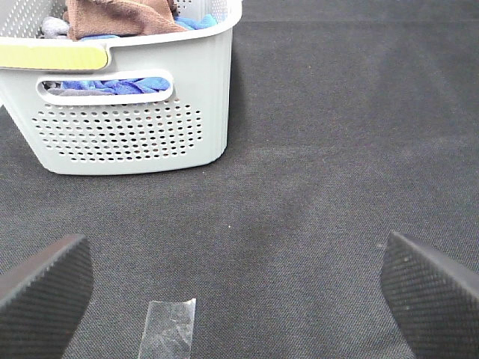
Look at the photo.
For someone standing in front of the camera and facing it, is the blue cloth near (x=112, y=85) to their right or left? right
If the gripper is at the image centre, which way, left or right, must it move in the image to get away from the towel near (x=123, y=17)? right
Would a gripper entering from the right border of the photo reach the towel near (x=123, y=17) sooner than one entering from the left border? no
